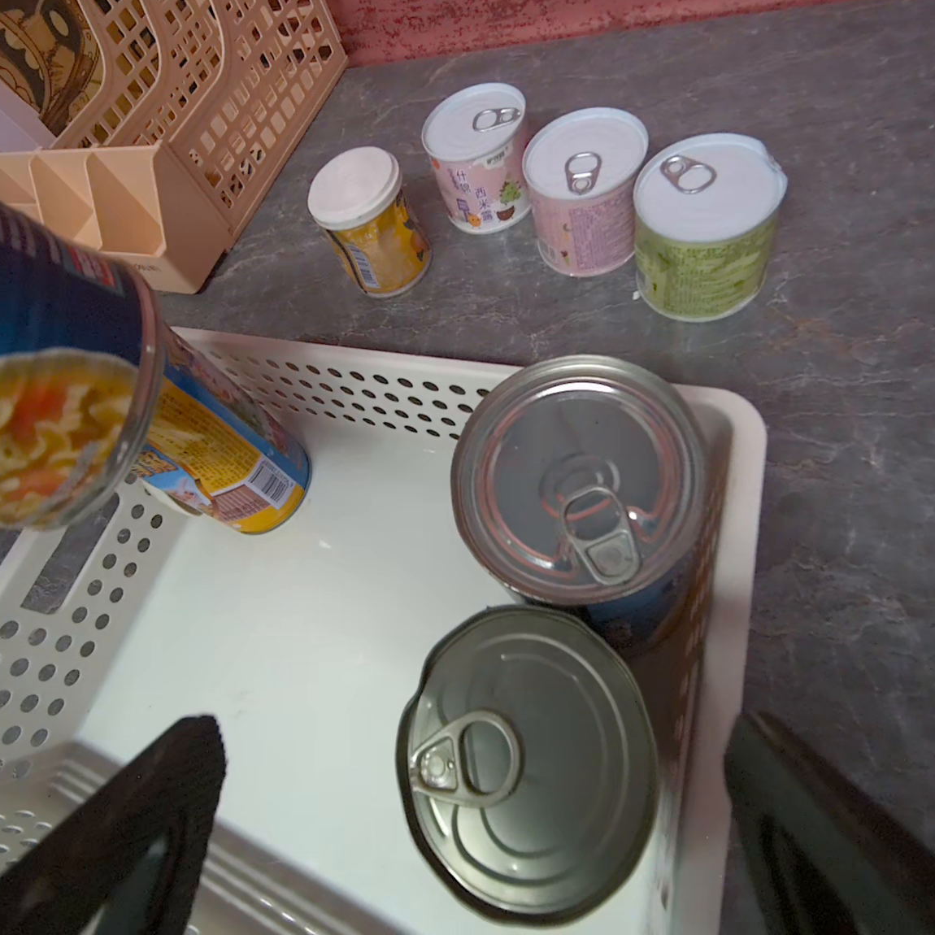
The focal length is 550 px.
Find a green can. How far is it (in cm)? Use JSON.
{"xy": [711, 188], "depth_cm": 29.4}
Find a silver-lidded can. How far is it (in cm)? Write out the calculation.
Location: (526, 760)
Opposite edges: (401, 788), (653, 742)
Size in the image = √((653 − 401)² + (788 − 742)²) = 256 px
Physical size ≈ 7.2 cm
Distance = focal length × physical size / size in the image = 550 × 7.2 / 256 = 15.5 cm
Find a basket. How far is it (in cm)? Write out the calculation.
Location: (250, 52)
Opposite edges: (91, 99), (323, 99)
Size in the image = 323 − 91 = 232 px
Physical size ≈ 22.2 cm
Distance = focal length × physical size / size in the image = 550 × 22.2 / 232 = 52.6 cm
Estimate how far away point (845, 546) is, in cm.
25.2
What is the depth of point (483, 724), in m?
0.161
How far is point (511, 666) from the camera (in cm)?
16.6
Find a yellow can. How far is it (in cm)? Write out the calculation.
Location: (358, 205)
Opposite edges: (329, 238), (408, 209)
Size in the image = √((408 − 329)² + (238 − 209)²) = 84 px
Physical size ≈ 5.7 cm
Distance = focal length × physical size / size in the image = 550 × 5.7 / 84 = 37.3 cm
